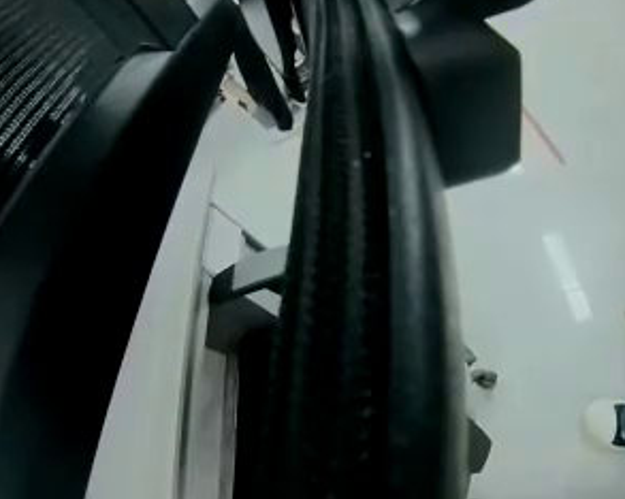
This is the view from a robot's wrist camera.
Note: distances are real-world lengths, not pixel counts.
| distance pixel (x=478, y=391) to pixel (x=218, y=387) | 82.9 centimetres |
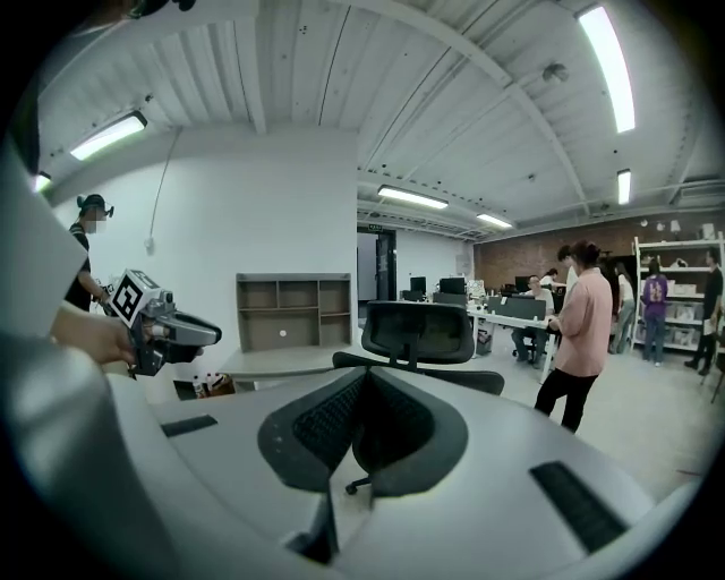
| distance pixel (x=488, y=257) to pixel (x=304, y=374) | 573.0 centimetres |
